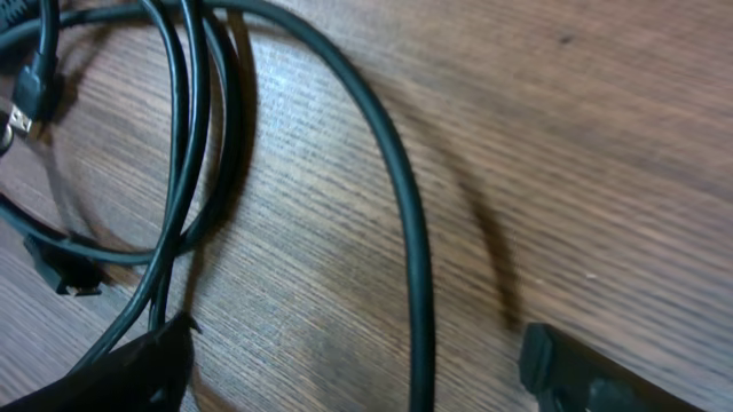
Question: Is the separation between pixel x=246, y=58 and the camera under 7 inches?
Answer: Yes.

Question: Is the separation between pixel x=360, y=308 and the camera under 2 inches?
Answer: No.

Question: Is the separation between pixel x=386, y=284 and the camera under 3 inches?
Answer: No.

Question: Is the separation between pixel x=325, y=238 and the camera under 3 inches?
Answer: No.

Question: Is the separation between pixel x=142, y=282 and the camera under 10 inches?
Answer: Yes.

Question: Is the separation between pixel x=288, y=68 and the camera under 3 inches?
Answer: No.

